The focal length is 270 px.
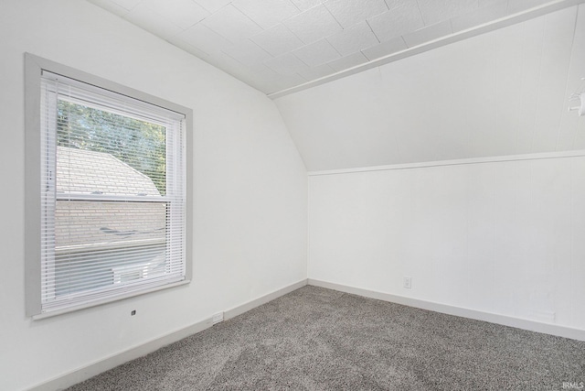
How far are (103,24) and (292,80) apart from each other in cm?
163

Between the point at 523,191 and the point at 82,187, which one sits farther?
the point at 523,191

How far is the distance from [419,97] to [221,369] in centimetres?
283

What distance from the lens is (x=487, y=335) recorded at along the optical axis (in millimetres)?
2371

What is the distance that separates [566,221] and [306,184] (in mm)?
2754

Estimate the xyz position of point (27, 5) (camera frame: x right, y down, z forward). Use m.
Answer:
(-1.53, -1.10, 1.55)

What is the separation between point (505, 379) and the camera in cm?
179

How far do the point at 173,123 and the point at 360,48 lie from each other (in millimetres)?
1717

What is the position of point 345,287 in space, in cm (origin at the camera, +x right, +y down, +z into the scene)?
(71, 123, 356)

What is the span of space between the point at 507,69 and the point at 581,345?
233cm

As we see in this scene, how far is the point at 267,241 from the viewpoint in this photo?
323cm

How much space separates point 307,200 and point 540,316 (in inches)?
108

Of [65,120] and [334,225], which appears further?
[334,225]

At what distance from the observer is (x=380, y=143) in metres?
3.10

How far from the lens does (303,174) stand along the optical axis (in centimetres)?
391

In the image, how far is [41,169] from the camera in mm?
1599

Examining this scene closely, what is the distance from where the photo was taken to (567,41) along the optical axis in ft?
6.08

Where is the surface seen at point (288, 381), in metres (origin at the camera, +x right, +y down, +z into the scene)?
(-0.03, 1.23, 1.77)

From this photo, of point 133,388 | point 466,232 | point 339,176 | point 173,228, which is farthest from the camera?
point 339,176

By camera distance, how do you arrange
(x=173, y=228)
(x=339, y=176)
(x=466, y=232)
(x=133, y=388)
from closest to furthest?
(x=133, y=388) → (x=173, y=228) → (x=466, y=232) → (x=339, y=176)

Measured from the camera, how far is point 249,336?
2.35m

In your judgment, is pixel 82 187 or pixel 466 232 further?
pixel 466 232

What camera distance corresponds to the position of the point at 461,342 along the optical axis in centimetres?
225
